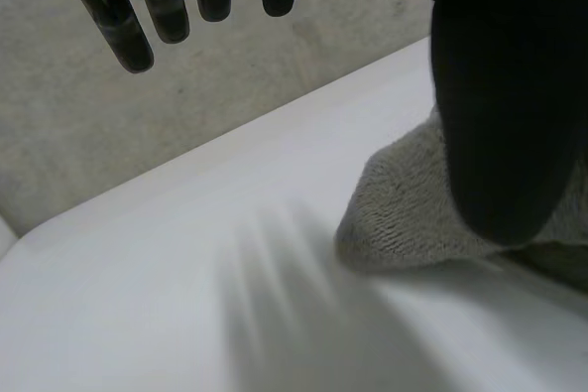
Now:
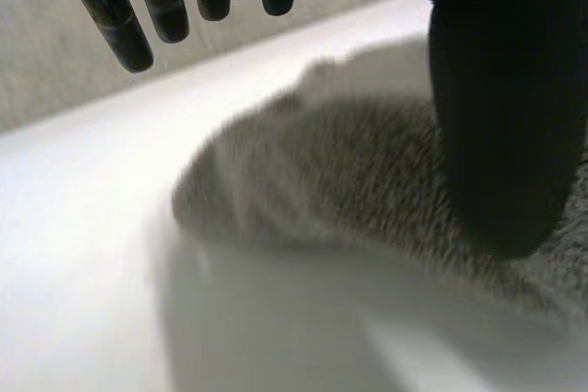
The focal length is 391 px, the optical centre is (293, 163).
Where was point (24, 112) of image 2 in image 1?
[152, 156]
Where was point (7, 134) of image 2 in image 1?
[140, 176]
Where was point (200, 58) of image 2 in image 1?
[299, 92]
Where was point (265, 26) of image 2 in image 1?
[357, 55]
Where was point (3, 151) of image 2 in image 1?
[143, 192]
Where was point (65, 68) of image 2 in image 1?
[184, 115]
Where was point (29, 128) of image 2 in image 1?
[157, 170]
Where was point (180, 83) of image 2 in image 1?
[287, 119]
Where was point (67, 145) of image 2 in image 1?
[199, 184]
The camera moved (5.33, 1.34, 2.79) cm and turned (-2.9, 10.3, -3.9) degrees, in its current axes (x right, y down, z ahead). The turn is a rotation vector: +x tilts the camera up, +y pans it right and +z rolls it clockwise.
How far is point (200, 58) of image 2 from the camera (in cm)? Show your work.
Same point in image 1: (299, 92)
Lens distortion: small
With the camera's turn undone = (299, 92) rotated by (2.9, -10.3, 3.9) degrees = (234, 68)
Disparity in x = 234 - 200 = 34 px
Pixels from centre = 234 - 293 = -59 px
Depth = (focal length * move right - pixels from centre * move ahead) / disparity = (391 * 5.33 - (-59) * 2.79) / 34 = (2084.03 - (-164.61)) / 34 = 2248.64 / 34 = 66.1 cm
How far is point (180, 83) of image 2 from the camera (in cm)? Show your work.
Same point in image 1: (287, 119)
Lens distortion: small
With the camera's turn undone = (287, 119) rotated by (2.9, -10.3, 3.9) degrees = (219, 95)
Disparity in x = 219 - 180 = 39 px
Pixels from centre = 219 - 293 = -74 px
Depth = (focal length * move right - pixels from centre * move ahead) / disparity = (391 * 5.33 - (-74) * 2.79) / 39 = (2084.03 - (-206.46)) / 39 = 2290.49 / 39 = 58.7 cm
